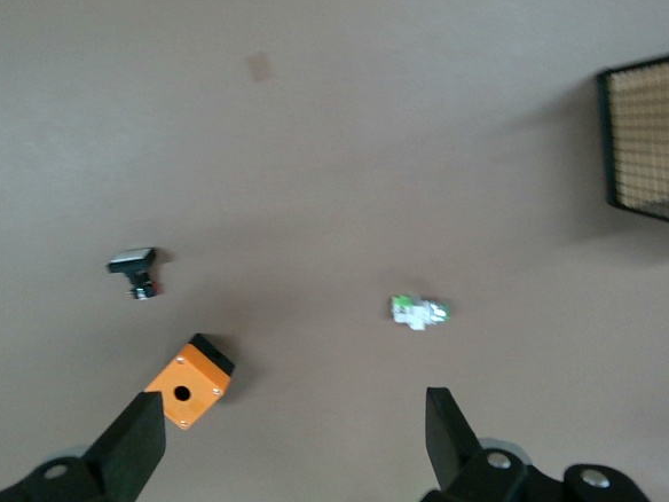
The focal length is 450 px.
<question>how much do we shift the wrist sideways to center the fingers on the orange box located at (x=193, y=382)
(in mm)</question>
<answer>Left by 151 millimeters</answer>
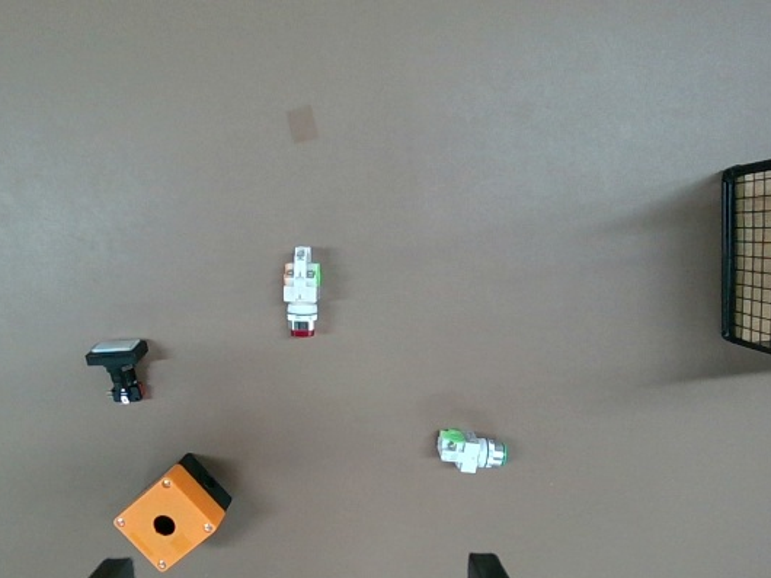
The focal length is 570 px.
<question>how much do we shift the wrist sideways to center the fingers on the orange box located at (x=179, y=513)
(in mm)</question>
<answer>Left by 144 millimeters</answer>
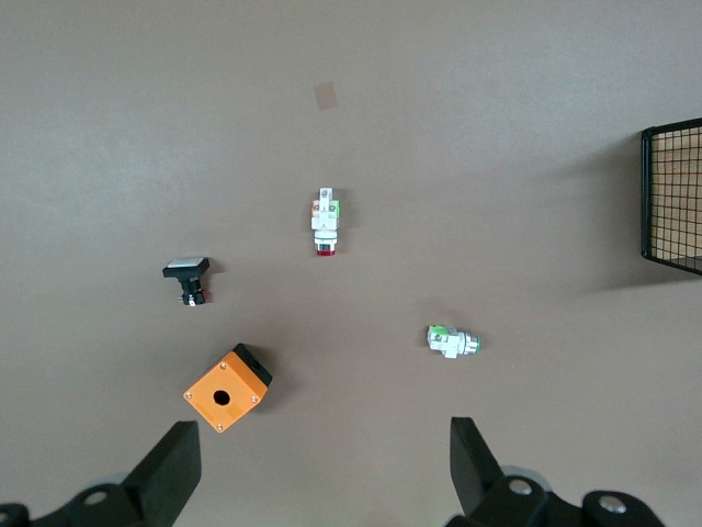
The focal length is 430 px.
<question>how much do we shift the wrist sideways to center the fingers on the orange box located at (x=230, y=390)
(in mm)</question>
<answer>Left by 148 millimeters</answer>
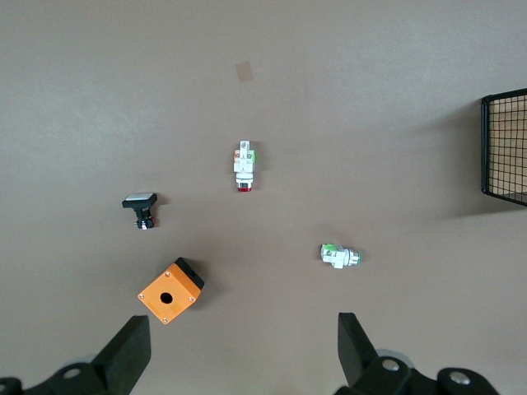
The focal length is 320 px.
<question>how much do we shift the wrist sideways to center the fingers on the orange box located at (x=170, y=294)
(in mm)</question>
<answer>Left by 152 millimeters</answer>
